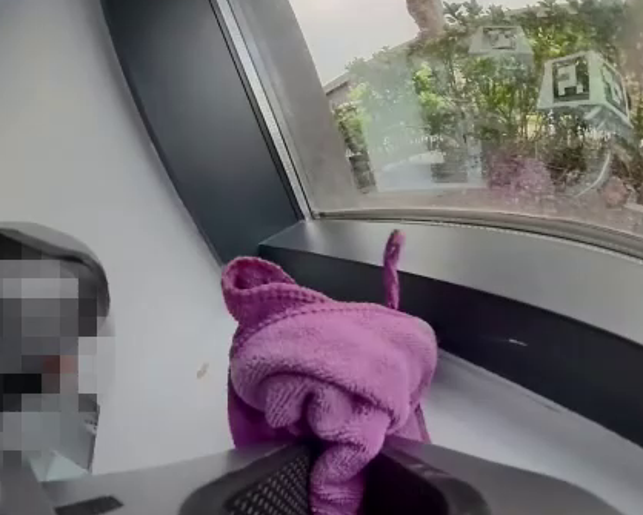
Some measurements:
The spot at (220, 152) is at a depth of 25 centimetres.
Measured in 3D, the distance from the spot at (386, 348) to the bunched purple terry cloth at (329, 363) is 2 centimetres.
Along the camera's viewing axis, the bunched purple terry cloth at (329, 363) is 7 centimetres out.
Of the spot at (208, 139) and the spot at (325, 465), the shallower in depth is the spot at (325, 465).
